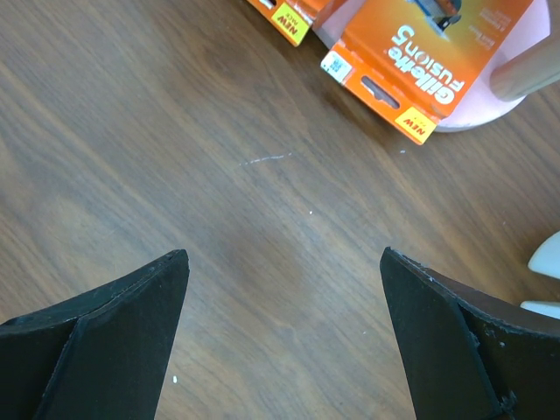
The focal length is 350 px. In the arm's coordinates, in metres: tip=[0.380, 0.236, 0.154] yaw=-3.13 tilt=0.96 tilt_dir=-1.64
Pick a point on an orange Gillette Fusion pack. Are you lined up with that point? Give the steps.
Orange Gillette Fusion pack: at (409, 56)
Spot straight below the gripper: (266, 250)
Gap right in the image ≈ 0.101 m
Gap up in the image ≈ 0.142 m
Image right, in the arm's axes = (cos(yaw), sin(yaw)) = (cos(-3.13), sin(-3.13)) = (-1.000, -0.012)
Image up, in the arm's axes = (-sin(yaw), cos(yaw)) = (0.012, -1.000)
Move = gap right × image right + gap up × image up = 0.101 × (-1.000, -0.012) + 0.142 × (0.012, -1.000) = (-0.099, -0.143) m
Goal = tip + move = (0.380, 0.236) + (-0.099, -0.143) = (0.281, 0.093) m
Distance to move = √((-0.099)² + (-0.143)²) = 0.174 m
Lined up (within 0.02 m)? 0.174 ≥ 0.02, so no
